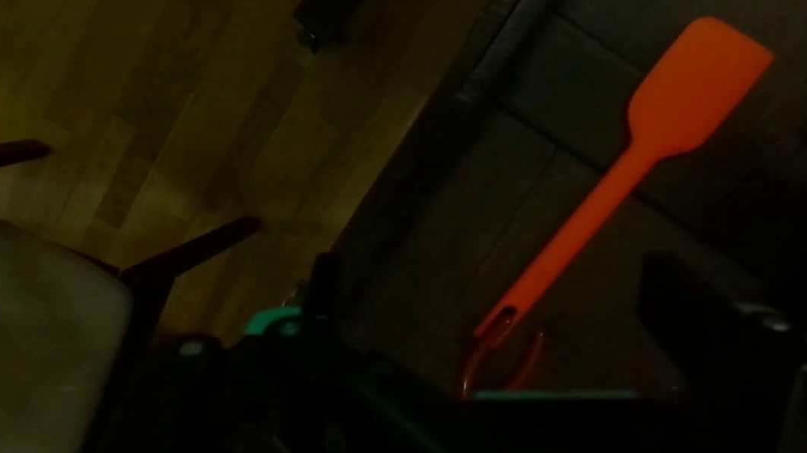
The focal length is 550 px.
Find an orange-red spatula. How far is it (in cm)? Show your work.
Position in the image: (623, 180)
Opposite edges: (478, 337), (740, 33)
Size in pixels = sqrt((740 - 478)**2 + (337 - 33)**2) = 401 px
Physical size ~ 26.5 cm
Distance = focal length * physical size / size in pixels = 550 * 26.5 / 401 = 36.3 cm
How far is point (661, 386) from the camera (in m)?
0.404
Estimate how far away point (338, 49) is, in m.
1.153
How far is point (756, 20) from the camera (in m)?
0.358
